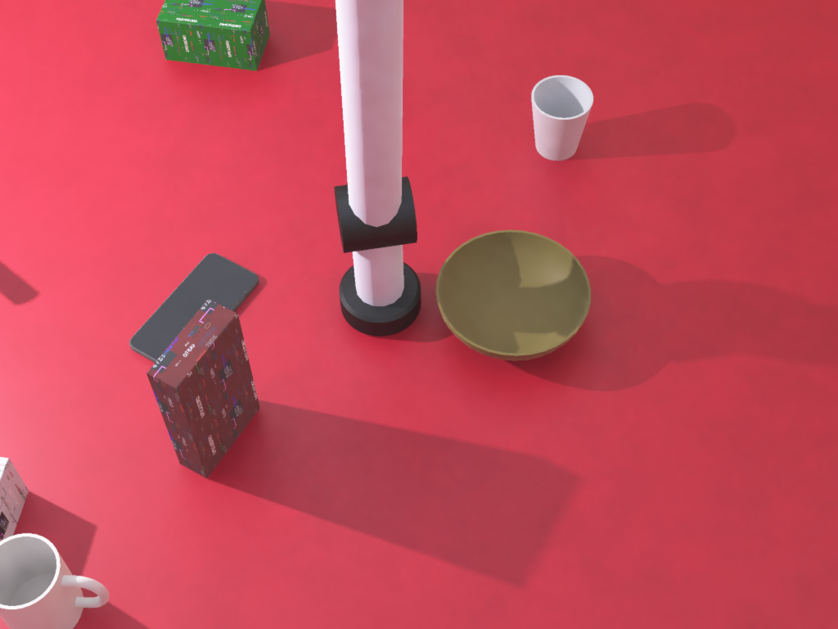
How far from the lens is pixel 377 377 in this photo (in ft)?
4.339

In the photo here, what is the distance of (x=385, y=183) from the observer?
3.755 ft

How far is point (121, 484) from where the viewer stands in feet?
4.105

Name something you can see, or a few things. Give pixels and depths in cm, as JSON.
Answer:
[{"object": "mug", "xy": [33, 577], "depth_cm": 118.9}, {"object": "bowl", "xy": [513, 294], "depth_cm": 138.0}]

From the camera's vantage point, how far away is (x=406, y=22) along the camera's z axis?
5.411 feet

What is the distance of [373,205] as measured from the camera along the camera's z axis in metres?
1.176

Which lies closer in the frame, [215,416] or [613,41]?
[215,416]

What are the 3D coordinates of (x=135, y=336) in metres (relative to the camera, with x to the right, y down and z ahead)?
(-0.319, 0.024, 1.347)

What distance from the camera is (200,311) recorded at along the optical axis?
3.786ft

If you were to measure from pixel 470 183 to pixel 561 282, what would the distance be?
195 millimetres

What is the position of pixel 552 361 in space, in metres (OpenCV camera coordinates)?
(0.149, 0.052, 1.332)

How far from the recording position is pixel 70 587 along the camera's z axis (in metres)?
1.135

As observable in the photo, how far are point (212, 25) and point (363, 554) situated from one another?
0.734 meters

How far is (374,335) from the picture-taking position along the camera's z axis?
134.8 centimetres

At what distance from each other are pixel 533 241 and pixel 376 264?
20.8 cm

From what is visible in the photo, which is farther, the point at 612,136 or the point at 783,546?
the point at 612,136

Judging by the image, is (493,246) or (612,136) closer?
(493,246)

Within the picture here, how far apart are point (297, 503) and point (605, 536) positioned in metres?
0.316
